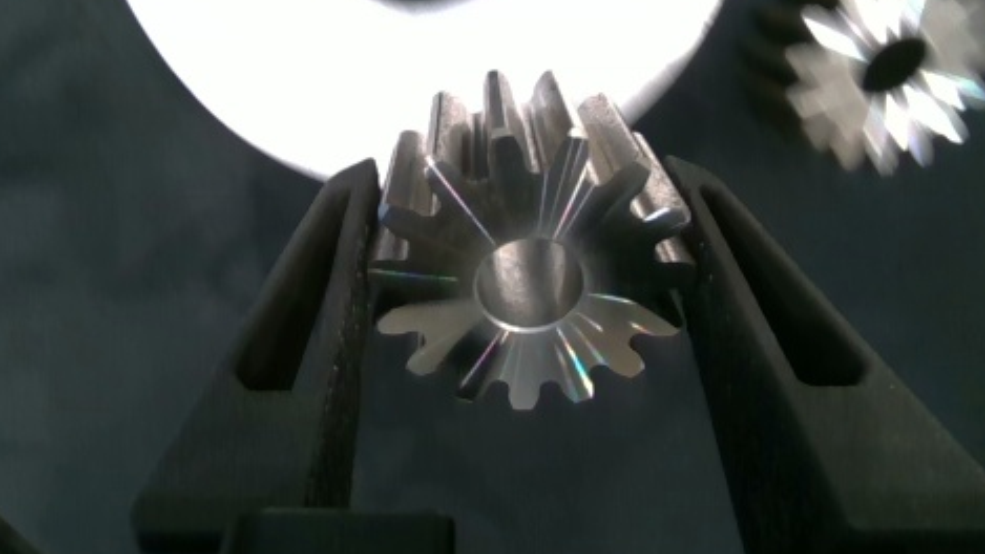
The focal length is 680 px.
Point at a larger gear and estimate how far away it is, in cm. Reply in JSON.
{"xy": [532, 254], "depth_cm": 10.1}
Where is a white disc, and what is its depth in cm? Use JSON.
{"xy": [316, 61], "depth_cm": 15.3}
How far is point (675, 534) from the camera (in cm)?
21.4
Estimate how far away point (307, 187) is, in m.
0.171
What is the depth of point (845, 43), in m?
0.133
